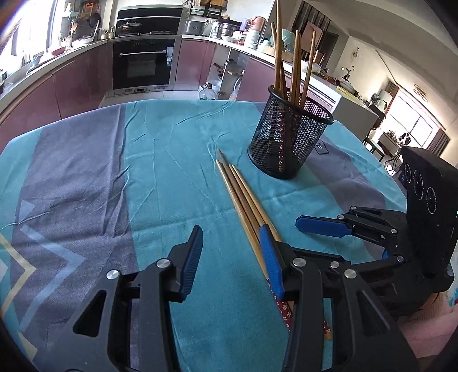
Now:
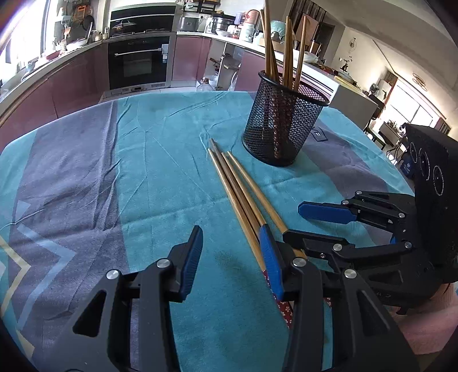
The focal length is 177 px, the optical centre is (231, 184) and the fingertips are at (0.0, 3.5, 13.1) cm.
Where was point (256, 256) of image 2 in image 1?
[261, 264]
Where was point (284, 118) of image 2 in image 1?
[289, 132]
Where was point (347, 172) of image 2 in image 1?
[347, 185]
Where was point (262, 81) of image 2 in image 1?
[271, 97]
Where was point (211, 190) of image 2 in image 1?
[219, 201]
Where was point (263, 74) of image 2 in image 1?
[272, 89]
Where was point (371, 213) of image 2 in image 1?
[365, 228]
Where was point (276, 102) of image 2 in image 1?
[283, 117]
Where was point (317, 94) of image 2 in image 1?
[322, 110]
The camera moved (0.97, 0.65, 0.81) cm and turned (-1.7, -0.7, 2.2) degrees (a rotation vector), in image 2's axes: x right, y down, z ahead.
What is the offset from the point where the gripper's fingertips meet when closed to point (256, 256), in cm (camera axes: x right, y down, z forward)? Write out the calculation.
Match in image 1: (261, 264)
Lens distortion: small
Without the rotation = (261, 264) rotated by (1.7, 0.7, -2.2) degrees = (266, 257)
Shift in x = 266 − 256 = 10 px
Pixels from centre = 266 − 231 = 35 px
Depth = (focal length × move right − pixels from centre × move ahead) ÷ shift = (177 × 0.97 − 35 × 0.81) ÷ 10 = (171.69 − 28.35) ÷ 10 = 143.34 ÷ 10 = 14.3 cm
Right of the camera ≈ 2.2 cm
Down from the camera ≈ 6.3 cm
From the fingertips = (right, down, depth) − fingertips = (2.2, 6.3, 14.3) − (0.0, 3.5, 13.1) = (2.2, 2.8, 1.2) cm
Would closing now pinch that exact spot? no
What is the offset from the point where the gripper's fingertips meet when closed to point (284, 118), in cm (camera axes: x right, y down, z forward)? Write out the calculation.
Match in image 1: (289, 132)
Lens distortion: small
Without the rotation = (289, 132) rotated by (1.7, 0.7, -2.2) degrees = (290, 124)
Shift in x = 290 − 284 = 6 px, too small to triangulate
Estimated depth ≈ 17.0 cm
Right of the camera ≈ 5.6 cm
Down from the camera ≈ -7.0 cm
From the fingertips = (right, down, depth) − fingertips = (5.6, -7.0, 17.0) − (0.0, 3.5, 13.1) = (5.6, -10.5, 3.9) cm
Would closing now pinch that exact spot? no
